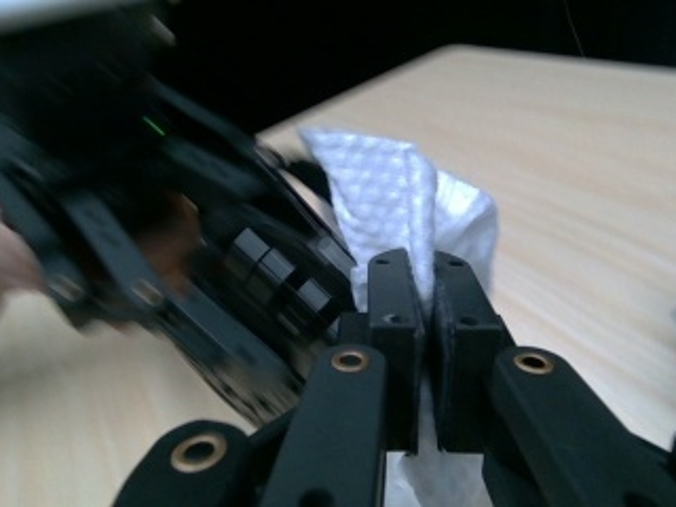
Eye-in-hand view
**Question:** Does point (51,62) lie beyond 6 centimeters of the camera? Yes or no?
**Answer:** Yes.

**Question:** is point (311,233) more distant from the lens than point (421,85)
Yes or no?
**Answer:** No.

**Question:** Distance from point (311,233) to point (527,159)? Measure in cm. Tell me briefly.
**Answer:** approx 25.6 centimeters

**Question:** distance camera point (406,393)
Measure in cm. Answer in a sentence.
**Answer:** Its depth is about 7.9 centimeters.

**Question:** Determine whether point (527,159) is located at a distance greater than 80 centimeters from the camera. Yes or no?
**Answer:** No.

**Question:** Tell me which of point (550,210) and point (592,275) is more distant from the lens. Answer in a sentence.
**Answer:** It would be point (550,210).

